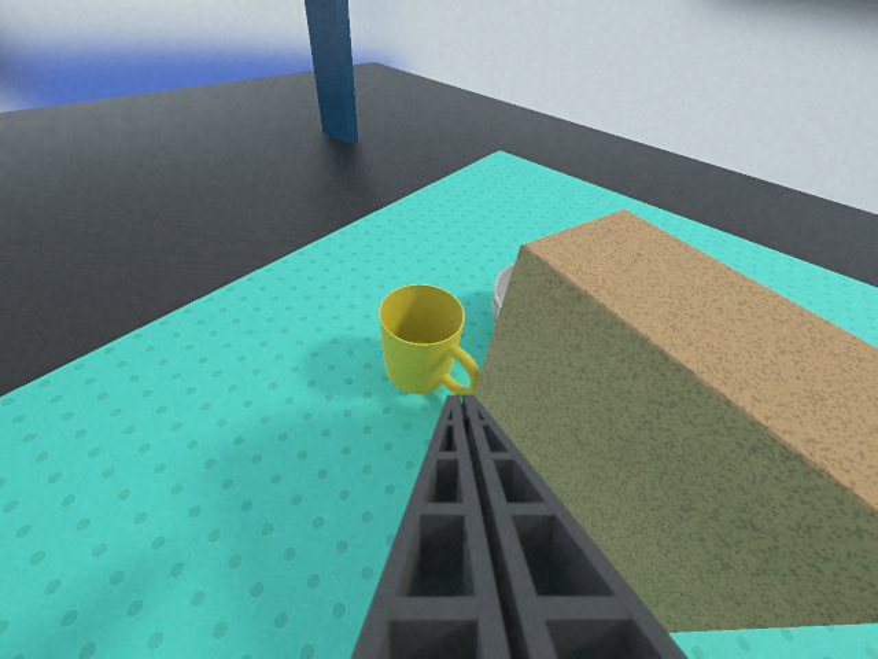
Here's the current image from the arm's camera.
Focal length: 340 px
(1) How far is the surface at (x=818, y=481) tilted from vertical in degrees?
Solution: 1°
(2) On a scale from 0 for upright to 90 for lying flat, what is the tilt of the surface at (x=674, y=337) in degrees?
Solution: 90°
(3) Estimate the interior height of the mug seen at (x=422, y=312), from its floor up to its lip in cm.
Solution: 7 centimetres
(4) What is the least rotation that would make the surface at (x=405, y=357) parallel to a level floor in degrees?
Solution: 88°
